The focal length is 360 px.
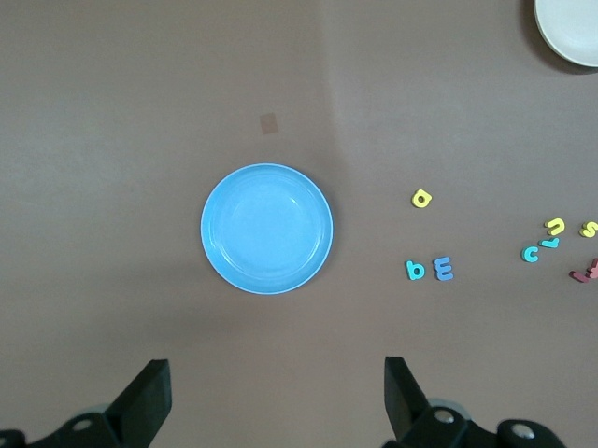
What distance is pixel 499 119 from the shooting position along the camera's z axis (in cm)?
54.7

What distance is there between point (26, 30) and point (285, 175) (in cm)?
43.9

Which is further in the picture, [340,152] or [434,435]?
[340,152]

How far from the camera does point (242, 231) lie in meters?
0.562

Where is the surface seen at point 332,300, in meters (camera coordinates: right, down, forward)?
(0.048, 0.115, 0.579)

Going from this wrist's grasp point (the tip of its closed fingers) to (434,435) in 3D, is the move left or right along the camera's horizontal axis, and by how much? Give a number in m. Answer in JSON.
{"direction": "right", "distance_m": 0.046}

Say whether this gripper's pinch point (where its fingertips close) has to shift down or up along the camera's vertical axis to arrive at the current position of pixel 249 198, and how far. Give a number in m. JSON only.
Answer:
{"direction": "up", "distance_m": 0.108}

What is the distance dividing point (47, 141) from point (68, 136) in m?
0.035

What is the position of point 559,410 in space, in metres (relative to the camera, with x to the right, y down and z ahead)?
(0.428, 0.304, 0.598)

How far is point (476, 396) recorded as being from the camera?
0.596 meters

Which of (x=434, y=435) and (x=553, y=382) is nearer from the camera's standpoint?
(x=434, y=435)

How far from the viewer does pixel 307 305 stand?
1.901 ft

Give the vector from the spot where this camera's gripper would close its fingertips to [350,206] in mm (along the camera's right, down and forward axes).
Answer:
(86, -95, 398)

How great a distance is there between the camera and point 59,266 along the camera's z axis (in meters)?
0.573

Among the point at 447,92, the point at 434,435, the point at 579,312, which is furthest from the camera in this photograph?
the point at 579,312

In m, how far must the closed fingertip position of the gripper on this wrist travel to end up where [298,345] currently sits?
0.442

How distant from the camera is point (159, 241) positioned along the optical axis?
1.865ft

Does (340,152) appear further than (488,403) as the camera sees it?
No

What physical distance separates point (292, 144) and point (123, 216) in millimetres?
287

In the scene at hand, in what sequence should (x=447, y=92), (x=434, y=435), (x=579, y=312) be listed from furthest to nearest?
1. (x=579, y=312)
2. (x=447, y=92)
3. (x=434, y=435)

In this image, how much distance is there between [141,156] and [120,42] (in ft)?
0.557

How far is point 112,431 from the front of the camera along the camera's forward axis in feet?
0.336

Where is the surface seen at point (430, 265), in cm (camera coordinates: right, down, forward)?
(20.3, 5.9, 57.2)

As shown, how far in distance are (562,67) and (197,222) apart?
600 mm

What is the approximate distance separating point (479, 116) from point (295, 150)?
0.285 metres

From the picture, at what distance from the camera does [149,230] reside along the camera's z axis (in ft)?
1.858

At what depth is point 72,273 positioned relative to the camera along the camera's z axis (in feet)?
1.884
